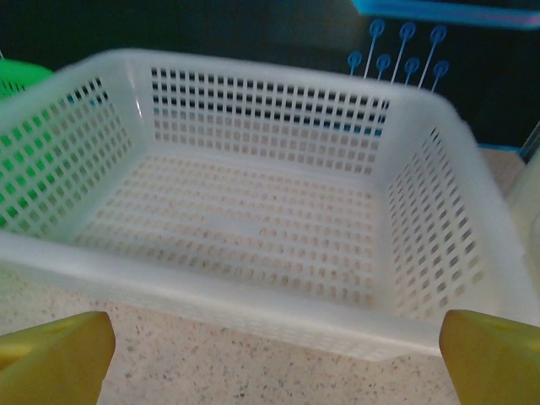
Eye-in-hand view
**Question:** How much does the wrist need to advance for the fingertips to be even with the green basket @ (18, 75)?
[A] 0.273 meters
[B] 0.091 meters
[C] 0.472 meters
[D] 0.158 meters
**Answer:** A

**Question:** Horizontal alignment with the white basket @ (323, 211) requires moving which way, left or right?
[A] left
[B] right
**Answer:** B

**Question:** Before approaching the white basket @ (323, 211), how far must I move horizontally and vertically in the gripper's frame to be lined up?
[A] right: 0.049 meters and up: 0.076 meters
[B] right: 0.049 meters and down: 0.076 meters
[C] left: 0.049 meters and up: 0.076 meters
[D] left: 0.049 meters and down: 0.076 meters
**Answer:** B

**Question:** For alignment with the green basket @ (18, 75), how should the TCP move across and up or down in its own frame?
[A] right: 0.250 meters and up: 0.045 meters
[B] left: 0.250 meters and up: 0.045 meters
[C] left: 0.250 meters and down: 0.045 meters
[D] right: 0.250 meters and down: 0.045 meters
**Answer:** B

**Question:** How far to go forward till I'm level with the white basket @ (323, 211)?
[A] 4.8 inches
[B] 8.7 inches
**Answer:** B

